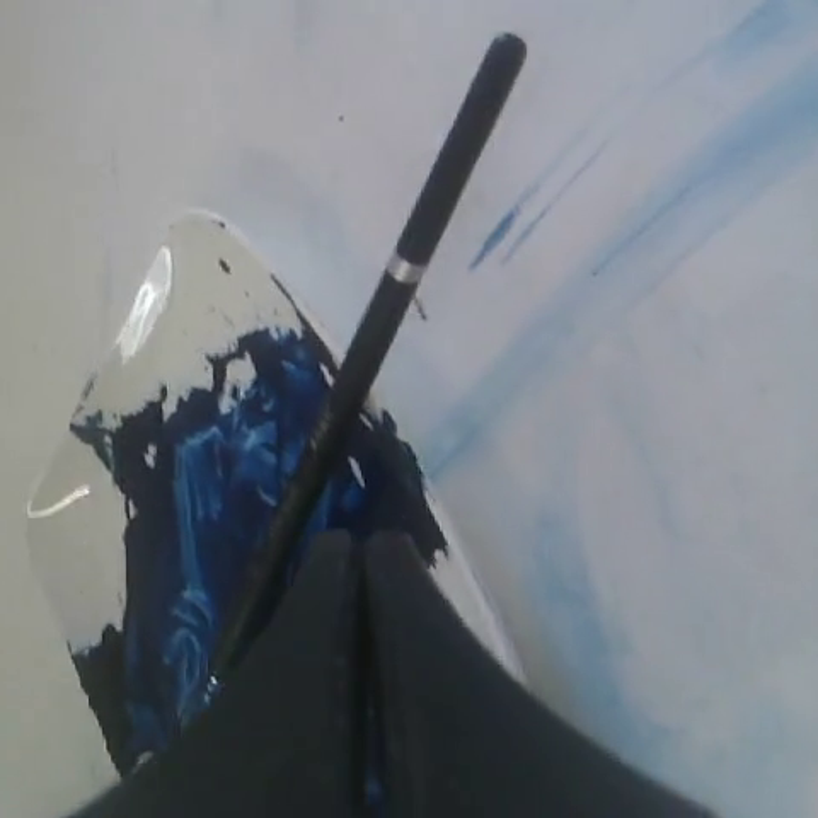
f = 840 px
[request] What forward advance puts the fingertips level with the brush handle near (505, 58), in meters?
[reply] 0.135
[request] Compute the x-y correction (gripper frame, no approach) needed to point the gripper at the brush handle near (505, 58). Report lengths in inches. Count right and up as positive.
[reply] +1.6, +2.9
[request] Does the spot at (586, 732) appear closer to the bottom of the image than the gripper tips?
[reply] yes
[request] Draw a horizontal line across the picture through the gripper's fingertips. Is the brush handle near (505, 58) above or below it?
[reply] above
